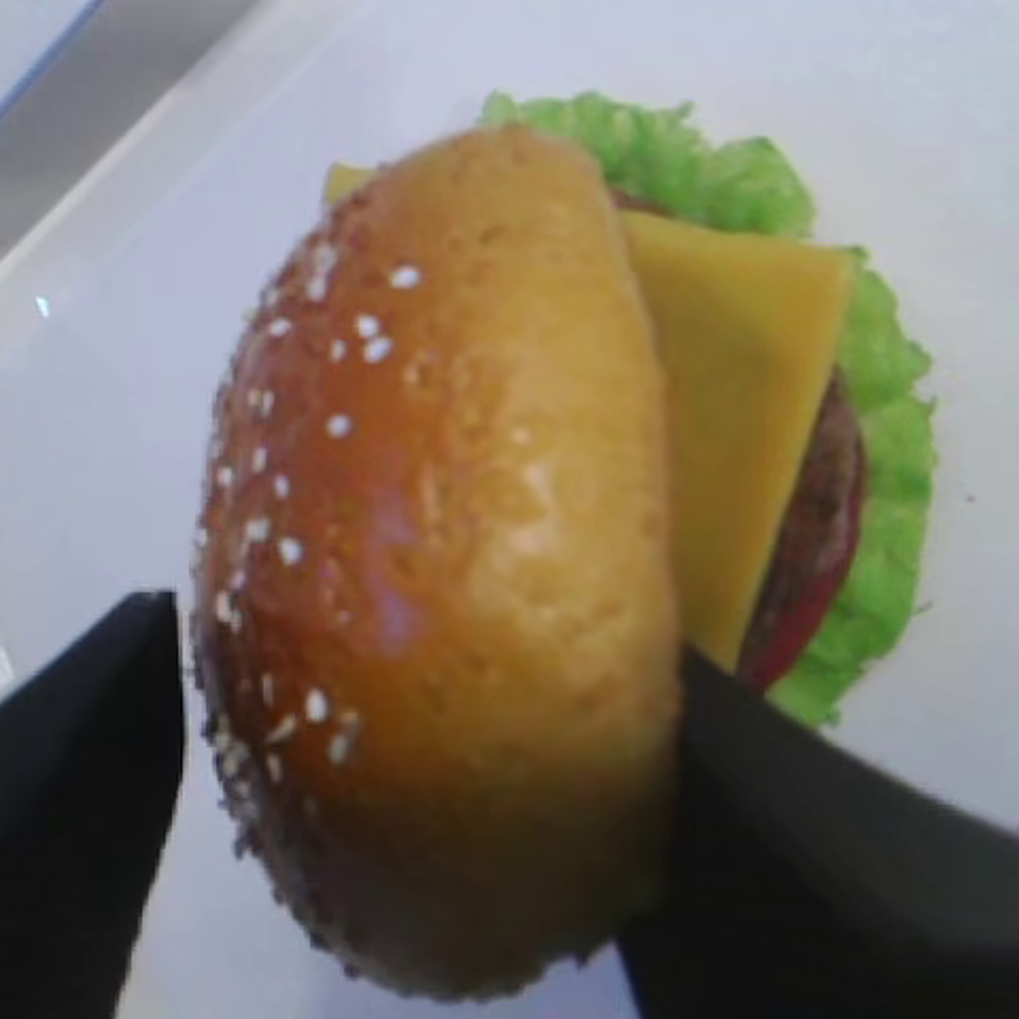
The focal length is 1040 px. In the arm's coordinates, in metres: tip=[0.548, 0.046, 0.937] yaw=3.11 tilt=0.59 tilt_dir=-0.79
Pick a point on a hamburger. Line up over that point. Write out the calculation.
Hamburger: pixel (499, 381)
Where the gripper would land: (368, 701)
Offset right in the image ≈ 0.025 m
Offset up in the image ≈ 0.034 m
Image right, in the arm's axes = (cos(yaw), sin(yaw)) = (cos(3.11), sin(3.11)) = (-1.000, 0.032)
Image up, in the arm's axes = (-sin(yaw), cos(yaw)) = (-0.032, -1.000)
Move = offset right × image right + offset up × image up = 0.025 × (-1.000, 0.032) + 0.034 × (-0.032, -1.000) = (-0.026, -0.033) m
Goal = tip + move = (0.548, 0.046) + (-0.026, -0.033) = (0.522, 0.013) m
Distance to move = √((-0.026)² + (-0.033)²) = 0.042 m
Lined up already (within 0.02 m)? 0.042 ≥ 0.02, so no
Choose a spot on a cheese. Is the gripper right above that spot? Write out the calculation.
Cheese: pixel (746, 306)
Where the gripper would land: (368, 701)
Offset right in the image ≈ 0.039 m
Offset up in the image ≈ 0.048 m
Image right, in the arm's axes = (cos(yaw), sin(yaw)) = (cos(3.11), sin(3.11)) = (-1.000, 0.032)
Image up, in the arm's axes = (-sin(yaw), cos(yaw)) = (-0.032, -1.000)
Move = offset right × image right + offset up × image up = 0.039 × (-1.000, 0.032) + 0.048 × (-0.032, -1.000) = (-0.041, -0.047) m
Goal = tip + move = (0.548, 0.046) + (-0.041, -0.047) = (0.507, -0.001) m
Distance to move = √((-0.041)² + (-0.047)²) = 0.062 m
Lined up (within 0.02 m)? 0.062 ≥ 0.02, so no
